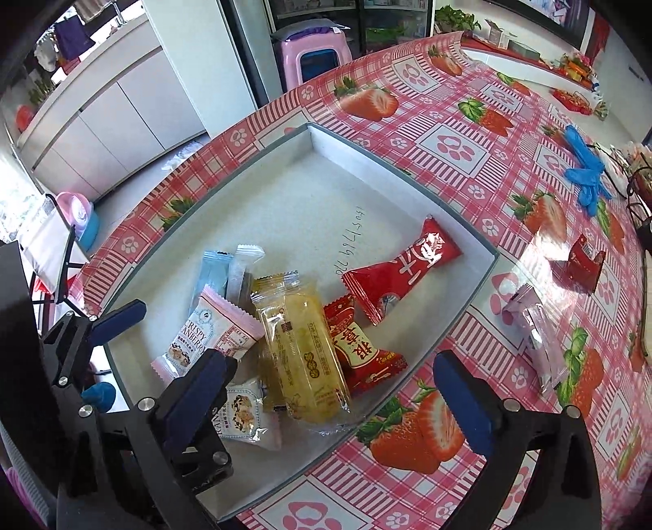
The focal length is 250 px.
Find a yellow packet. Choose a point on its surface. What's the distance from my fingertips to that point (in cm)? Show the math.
Where the fingertips would meet: at (330, 348), depth ≈ 12.9 cm
Yellow packet: at (290, 312), depth ≈ 15.8 cm
Ahead = object depth - fingertip depth = 15.8 - 12.9 = 2.9 cm
Right of the fingertips ≈ -2.5 cm
Down from the fingertips ≈ -1.5 cm
Distance = √(ahead² + right² + down²) = √(2.9² + (-2.5)² + (-1.5)²) = 4.1 cm
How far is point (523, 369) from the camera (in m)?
0.15
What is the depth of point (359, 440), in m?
0.15
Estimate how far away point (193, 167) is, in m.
0.19
